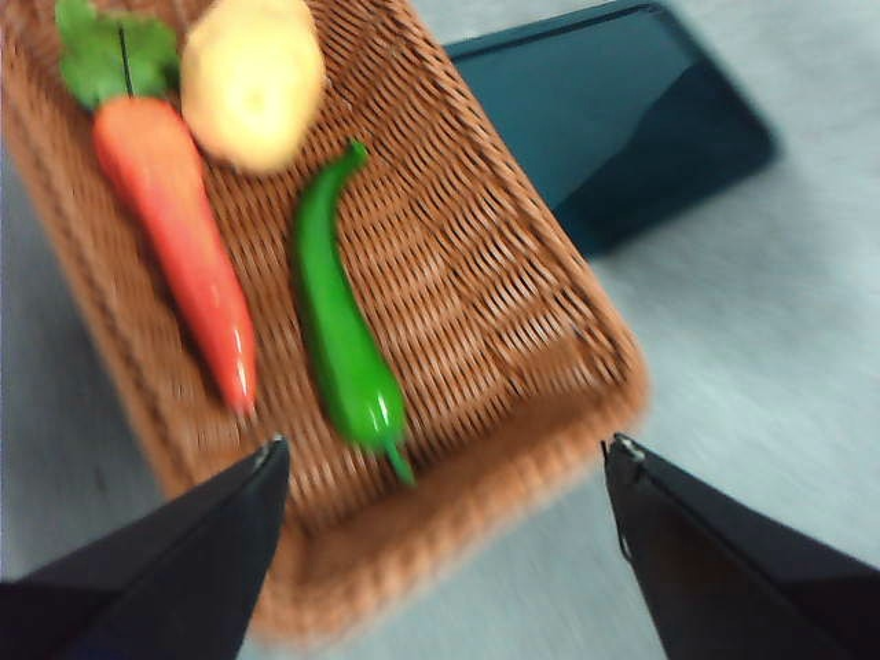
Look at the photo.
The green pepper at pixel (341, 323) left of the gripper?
Yes.
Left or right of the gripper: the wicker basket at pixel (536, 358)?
Right.
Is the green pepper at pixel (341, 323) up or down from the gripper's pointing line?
Down.
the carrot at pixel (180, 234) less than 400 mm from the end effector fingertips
Yes.
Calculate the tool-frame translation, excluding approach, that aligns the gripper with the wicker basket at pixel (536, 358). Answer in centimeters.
Right: 4.2 cm, down: 4.8 cm.
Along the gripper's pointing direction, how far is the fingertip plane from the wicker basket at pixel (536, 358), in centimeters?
About 16.6 cm.
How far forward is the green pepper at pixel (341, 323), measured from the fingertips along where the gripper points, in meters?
About 0.140 m.
